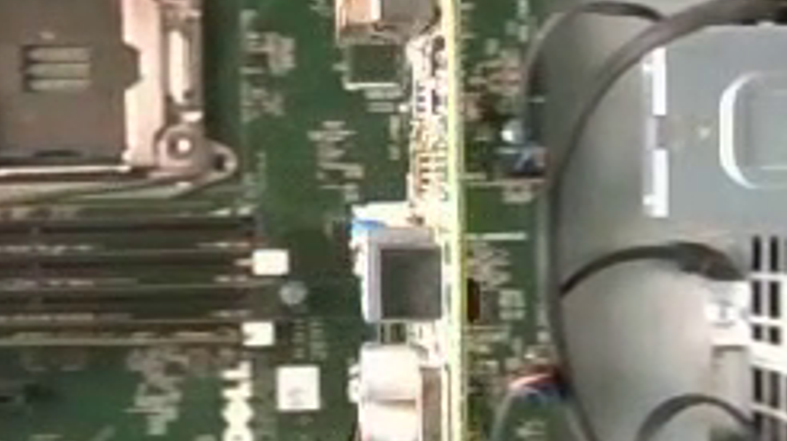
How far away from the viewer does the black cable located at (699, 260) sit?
38.1 centimetres
